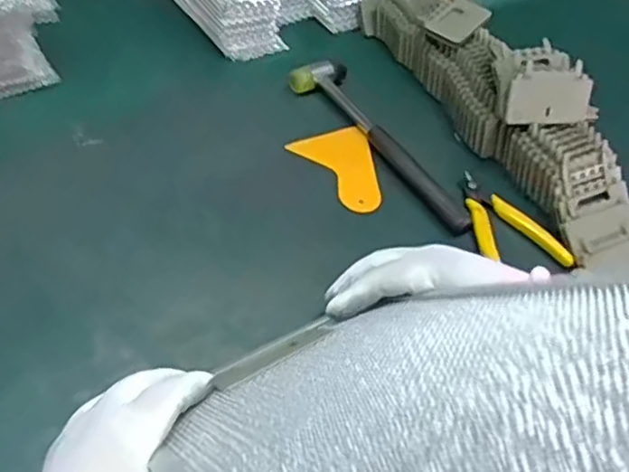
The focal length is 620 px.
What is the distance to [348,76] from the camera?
65.0 cm

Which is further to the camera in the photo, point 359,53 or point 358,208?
point 359,53

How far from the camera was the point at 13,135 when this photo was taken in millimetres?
541

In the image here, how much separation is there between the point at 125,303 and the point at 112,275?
0.028 metres

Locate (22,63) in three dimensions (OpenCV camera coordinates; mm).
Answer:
(-261, -154, 556)

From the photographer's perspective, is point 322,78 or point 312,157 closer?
point 312,157

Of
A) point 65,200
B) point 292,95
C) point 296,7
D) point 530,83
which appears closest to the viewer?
point 65,200

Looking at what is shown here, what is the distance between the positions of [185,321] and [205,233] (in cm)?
8.5

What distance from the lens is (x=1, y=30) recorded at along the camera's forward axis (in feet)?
1.732

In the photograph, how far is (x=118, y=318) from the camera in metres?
0.450

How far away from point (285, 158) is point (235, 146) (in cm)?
4.7

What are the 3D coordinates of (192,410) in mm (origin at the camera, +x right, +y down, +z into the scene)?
(-69, 98, 352)

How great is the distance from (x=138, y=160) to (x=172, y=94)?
8.8 cm

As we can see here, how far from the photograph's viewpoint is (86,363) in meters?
0.427

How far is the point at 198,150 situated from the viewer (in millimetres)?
565

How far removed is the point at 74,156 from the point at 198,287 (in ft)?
0.557

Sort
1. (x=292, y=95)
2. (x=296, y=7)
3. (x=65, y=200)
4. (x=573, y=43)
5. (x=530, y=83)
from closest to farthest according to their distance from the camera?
(x=65, y=200) < (x=530, y=83) < (x=292, y=95) < (x=296, y=7) < (x=573, y=43)

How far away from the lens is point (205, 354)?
43.8 cm

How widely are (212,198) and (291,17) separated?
0.300 m

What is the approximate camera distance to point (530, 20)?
3.651ft

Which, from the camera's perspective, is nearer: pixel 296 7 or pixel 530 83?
pixel 530 83

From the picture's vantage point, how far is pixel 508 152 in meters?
0.593

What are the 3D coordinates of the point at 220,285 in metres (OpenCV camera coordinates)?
(-0.073, 0.038, 0.480)
